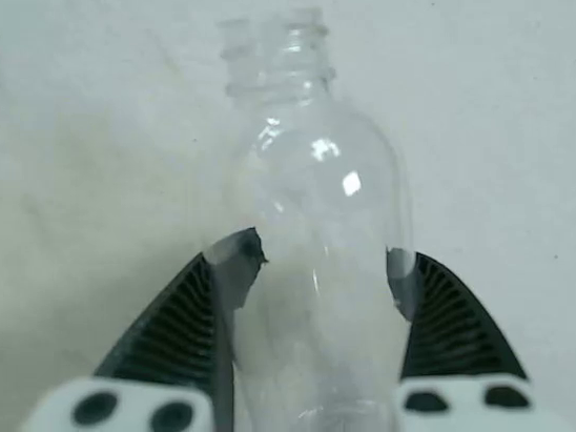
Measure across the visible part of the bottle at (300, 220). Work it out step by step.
Actual size ~ 5.6 cm
Edges: (236, 221), (408, 219)
Size in the image = sqrt((408 - 236)**2 + (221 - 219)**2) = 172 px
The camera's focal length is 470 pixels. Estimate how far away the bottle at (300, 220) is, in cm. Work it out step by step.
Depth = focal length * actual size / size in the image = 470 * 5.6 / 172 = 15.3 cm
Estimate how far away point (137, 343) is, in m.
0.09
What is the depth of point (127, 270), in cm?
12.7
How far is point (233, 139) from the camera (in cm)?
14.2
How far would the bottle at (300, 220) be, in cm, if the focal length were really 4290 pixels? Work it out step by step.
Depth = focal length * actual size / size in the image = 4290 * 5.6 / 172 = 139.7 cm
